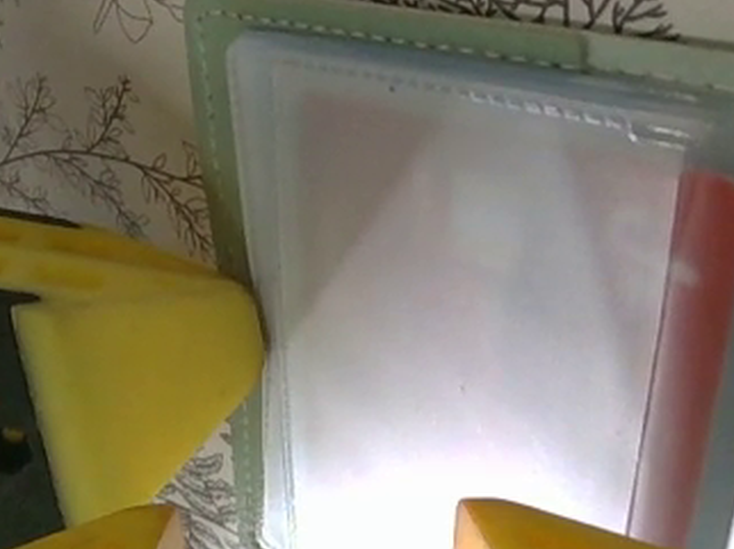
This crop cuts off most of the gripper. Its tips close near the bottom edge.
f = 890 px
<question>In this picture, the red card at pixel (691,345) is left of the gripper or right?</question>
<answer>I'm going with right.</answer>
